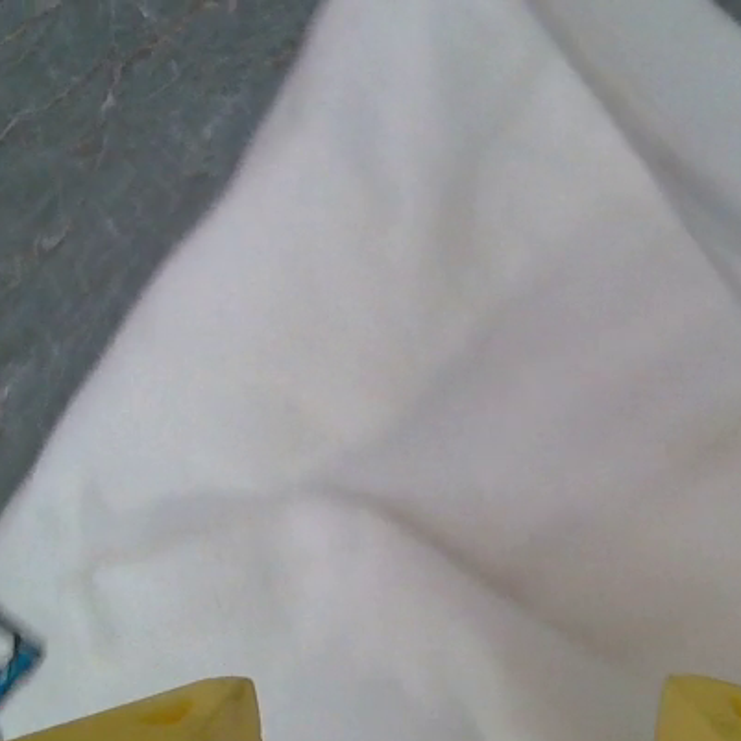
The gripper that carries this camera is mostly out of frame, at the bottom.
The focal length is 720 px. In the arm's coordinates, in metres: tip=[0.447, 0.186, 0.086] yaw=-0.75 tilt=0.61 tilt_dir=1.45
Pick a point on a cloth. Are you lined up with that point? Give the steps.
Cloth: at (440, 453)
Where the gripper would land if lowered straight down: (574, 607)
Offset right in the picture ≈ -0.031 m
Offset up in the picture ≈ 0.034 m
Picture right, in the arm's axes = (cos(yaw), sin(yaw)) = (cos(-0.75), sin(-0.75)) = (0.732, -0.682)
Picture up, in the arm's axes = (-sin(yaw), cos(yaw)) = (0.682, 0.732)
Move = offset right * picture right + offset up * picture up = -0.031 * (0.732, -0.682) + 0.034 * (0.682, 0.732) = (0.000, 0.046) m
New position = tip + move = (0.447, 0.186) + (0.000, 0.046) = (0.447, 0.232) m
Length of the move = sqrt(0.000^2 + 0.046^2) = 0.046 m
Lined up (within 0.02 m)? 0.046 >= 0.02, so no
